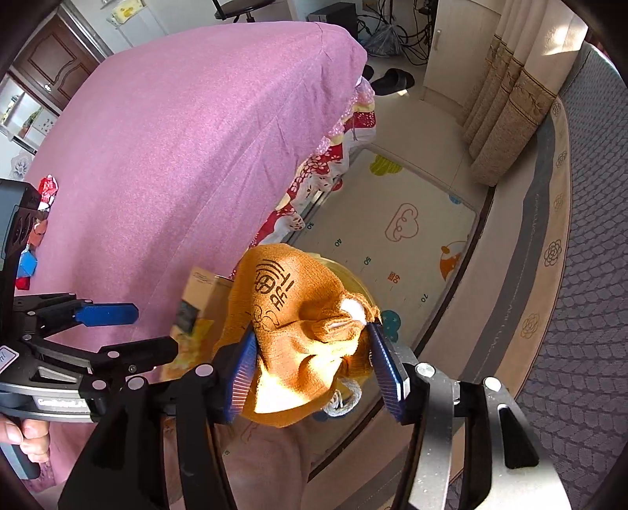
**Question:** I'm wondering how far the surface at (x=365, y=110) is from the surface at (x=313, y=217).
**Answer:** 14.4 inches

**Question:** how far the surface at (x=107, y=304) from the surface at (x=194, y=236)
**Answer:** 6.8 inches

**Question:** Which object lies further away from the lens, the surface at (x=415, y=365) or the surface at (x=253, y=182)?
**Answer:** The surface at (x=253, y=182)

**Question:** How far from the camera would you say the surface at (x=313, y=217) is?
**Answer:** 29.4 inches

